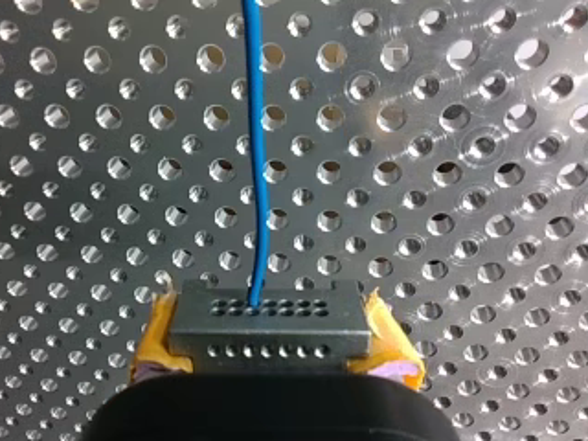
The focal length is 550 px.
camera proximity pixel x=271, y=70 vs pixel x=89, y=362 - pixel x=271, y=70
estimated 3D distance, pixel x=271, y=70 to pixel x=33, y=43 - 0.08 m
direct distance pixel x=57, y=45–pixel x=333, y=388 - 0.16 m
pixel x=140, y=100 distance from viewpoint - 0.20 m
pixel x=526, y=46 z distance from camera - 0.17 m
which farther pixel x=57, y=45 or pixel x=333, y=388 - pixel x=57, y=45
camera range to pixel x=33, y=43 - 0.19 m
